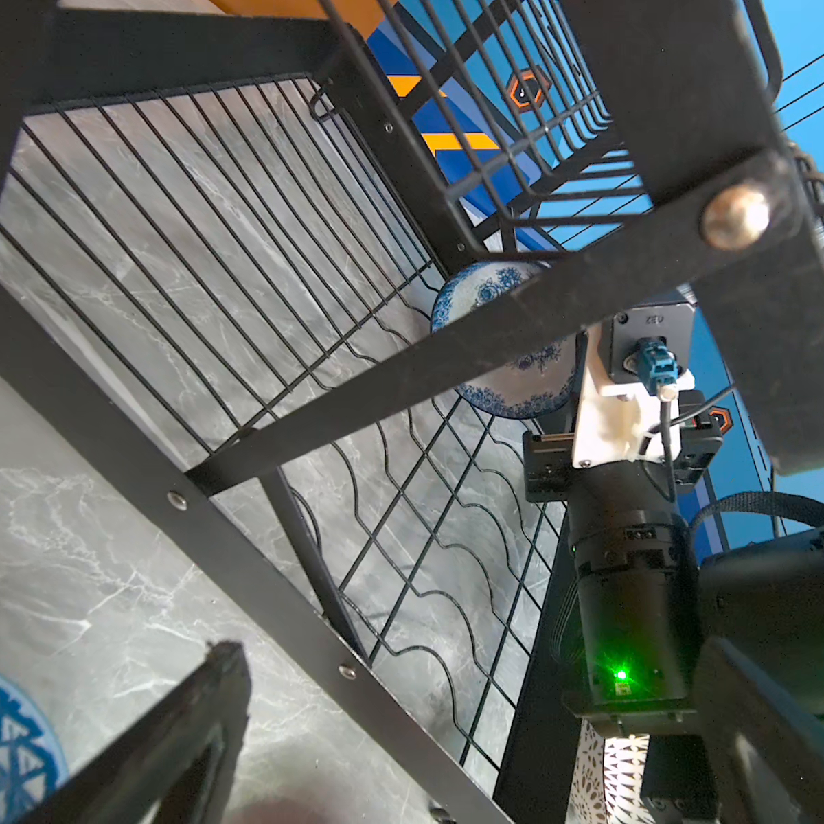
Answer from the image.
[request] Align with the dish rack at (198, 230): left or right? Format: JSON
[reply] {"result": "left"}
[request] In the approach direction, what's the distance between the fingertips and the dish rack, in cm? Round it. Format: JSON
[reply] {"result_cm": 21}
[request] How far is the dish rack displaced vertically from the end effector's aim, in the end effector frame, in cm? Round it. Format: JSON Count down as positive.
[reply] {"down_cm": -5}
